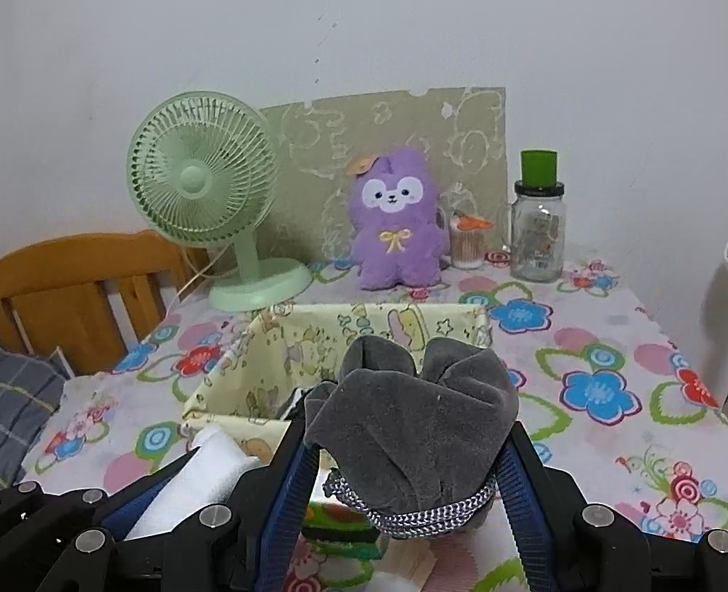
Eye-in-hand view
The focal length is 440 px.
1. Could you estimate how much farther the surface at 231,92 is from the camera than the surface at 637,536?
[A] 24.2 inches [B] 15.3 inches
A
2. Relative to the camera, is the surface at 703,515 nearer than the surface at 371,474?
[A] No [B] Yes
A
3. Say the depth of the surface at 637,552.
[A] 2.2 inches [B] 1.2 inches
A
4. Tell me how far it is between the surface at 637,536 and the surface at 443,34.
[A] 15.2 inches [B] 50.5 inches [C] 27.8 inches
C
5. How much farther from the viewer is the surface at 443,34 than the surface at 132,162?
[A] 3.1 inches [B] 1.7 inches
A
6. Please compute the straight-line distance between the surface at 703,515 and the surface at 637,552.
[A] 5.1 inches [B] 10.7 inches [C] 22.6 inches [D] 2.4 inches
B
